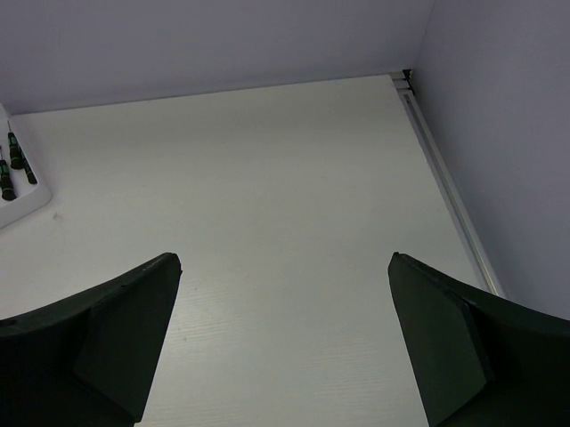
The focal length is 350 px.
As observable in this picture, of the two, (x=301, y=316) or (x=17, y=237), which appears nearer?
(x=301, y=316)

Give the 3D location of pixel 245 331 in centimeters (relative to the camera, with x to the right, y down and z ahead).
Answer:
(-4.7, 15.3, 45.0)

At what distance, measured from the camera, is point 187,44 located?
626mm

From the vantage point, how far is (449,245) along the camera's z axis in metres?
0.501

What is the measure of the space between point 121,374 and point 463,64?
619mm

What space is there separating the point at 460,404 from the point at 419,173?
0.523 metres

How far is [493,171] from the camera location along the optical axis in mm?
500

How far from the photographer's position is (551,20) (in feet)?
1.243

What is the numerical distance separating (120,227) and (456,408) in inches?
21.14

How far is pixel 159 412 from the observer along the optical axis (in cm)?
40.5

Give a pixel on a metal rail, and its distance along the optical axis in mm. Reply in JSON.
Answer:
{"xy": [450, 190], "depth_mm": 550}

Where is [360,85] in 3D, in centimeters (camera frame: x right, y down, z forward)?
(15.3, -24.7, 68.5)

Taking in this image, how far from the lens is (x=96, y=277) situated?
1.631ft

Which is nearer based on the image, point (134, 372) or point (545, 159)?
point (134, 372)

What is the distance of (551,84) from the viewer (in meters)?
0.387

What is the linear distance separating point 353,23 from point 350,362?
0.563 m

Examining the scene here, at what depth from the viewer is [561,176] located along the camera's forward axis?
38.7cm

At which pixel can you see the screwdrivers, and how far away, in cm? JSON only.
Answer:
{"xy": [13, 164], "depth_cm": 60.1}

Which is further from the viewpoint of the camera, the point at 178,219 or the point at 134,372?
the point at 178,219
